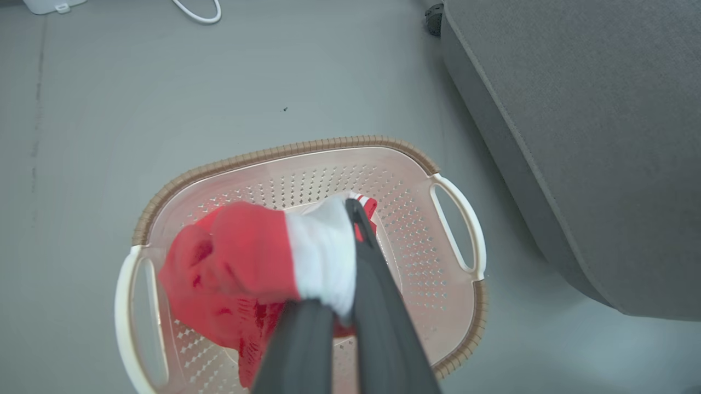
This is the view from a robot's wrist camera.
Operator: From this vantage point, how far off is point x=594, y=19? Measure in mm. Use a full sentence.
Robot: In this image, the depth of point x=594, y=19 is roughly 265 millimetres.
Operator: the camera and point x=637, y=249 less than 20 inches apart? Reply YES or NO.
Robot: YES
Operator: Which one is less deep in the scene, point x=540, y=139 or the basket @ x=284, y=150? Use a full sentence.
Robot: When point x=540, y=139 and the basket @ x=284, y=150 are compared by distance to the camera, the closer is the basket @ x=284, y=150.
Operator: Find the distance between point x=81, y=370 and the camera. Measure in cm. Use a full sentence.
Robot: From the viewpoint of this photo, point x=81, y=370 is 28.6 centimetres away.
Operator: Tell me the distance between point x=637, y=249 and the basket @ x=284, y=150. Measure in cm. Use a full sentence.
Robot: The segment joining point x=637, y=249 and the basket @ x=284, y=150 has a length of 38.2 centimetres.
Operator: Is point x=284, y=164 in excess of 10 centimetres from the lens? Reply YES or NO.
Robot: YES
